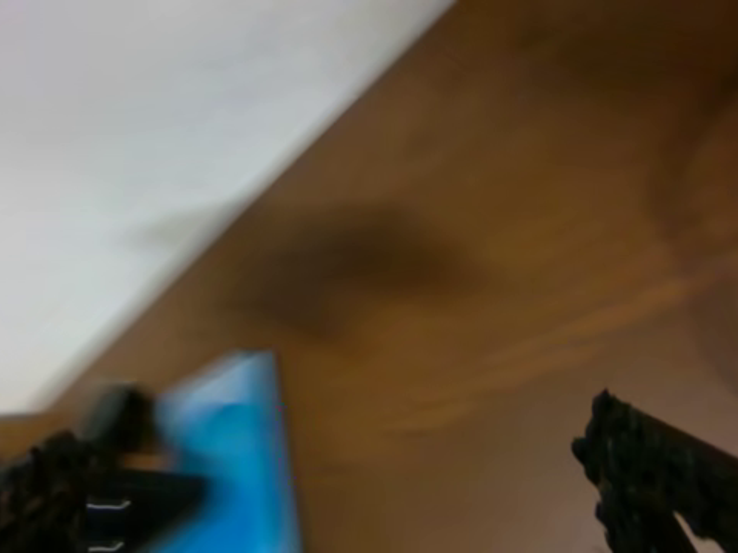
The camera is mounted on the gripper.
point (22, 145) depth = 43.8 cm
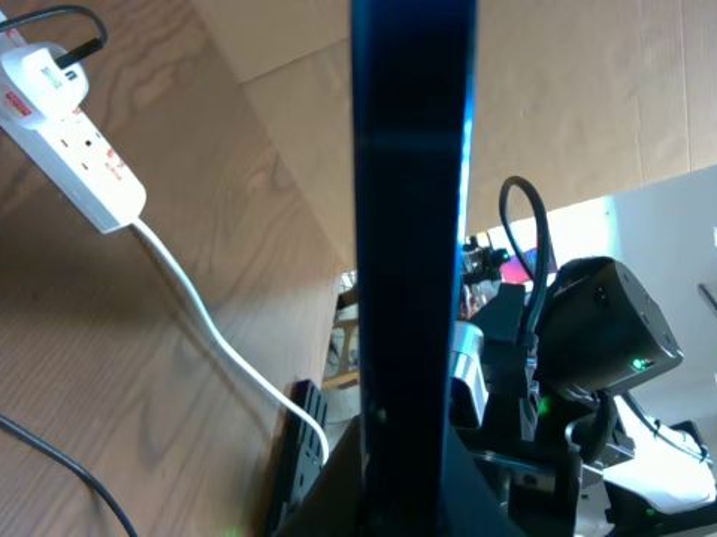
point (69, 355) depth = 38.9 cm
